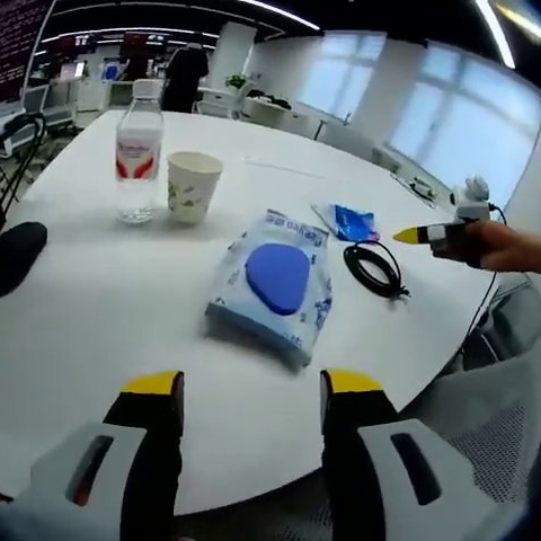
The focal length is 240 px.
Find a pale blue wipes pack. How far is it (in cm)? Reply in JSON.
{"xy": [272, 287], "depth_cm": 24.1}
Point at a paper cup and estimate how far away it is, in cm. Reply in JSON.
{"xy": [194, 171], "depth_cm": 23.8}
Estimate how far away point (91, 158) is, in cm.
36.9
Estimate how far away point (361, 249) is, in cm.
37.1
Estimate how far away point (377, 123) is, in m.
2.41
